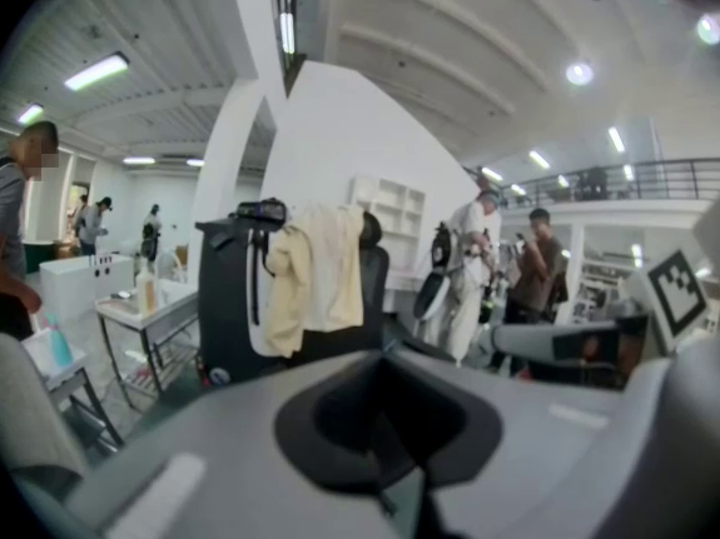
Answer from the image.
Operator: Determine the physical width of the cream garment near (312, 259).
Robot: approximately 0.312 m
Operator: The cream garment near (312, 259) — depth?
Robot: approximately 0.609 m
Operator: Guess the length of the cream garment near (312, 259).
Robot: approximately 0.443 m
